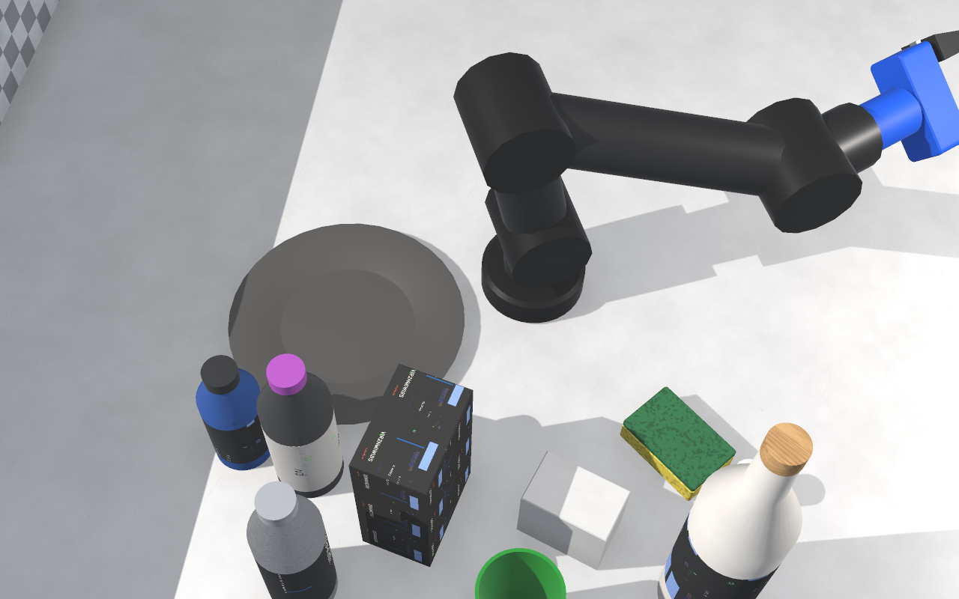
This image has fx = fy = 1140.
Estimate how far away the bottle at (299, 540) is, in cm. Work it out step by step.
Actual size: about 5.6 cm
Edge pixels: (252, 553), (326, 534)
Apparent size = sqrt((326 - 252)^2 + (553 - 534)^2) = 76 px
Distance = focal length * actual size / apparent size = 1140 * 5.6 / 76 = 84.0 cm
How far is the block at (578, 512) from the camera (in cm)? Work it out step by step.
Actual size: about 8.1 cm
Edge pixels: (527, 487), (615, 531)
Apparent size = sqrt((615 - 527)^2 + (531 - 487)^2) = 98 px
Distance = focal length * actual size / apparent size = 1140 * 8.1 / 98 = 94.2 cm
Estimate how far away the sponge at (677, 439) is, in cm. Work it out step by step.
Actual size: about 6.3 cm
Edge pixels: (653, 466), (700, 417)
Apparent size = sqrt((700 - 653)^2 + (466 - 417)^2) = 68 px
Distance = focal length * actual size / apparent size = 1140 * 6.3 / 68 = 105.6 cm
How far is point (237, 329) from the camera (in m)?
1.092
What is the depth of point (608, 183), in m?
1.215
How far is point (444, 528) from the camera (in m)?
0.992
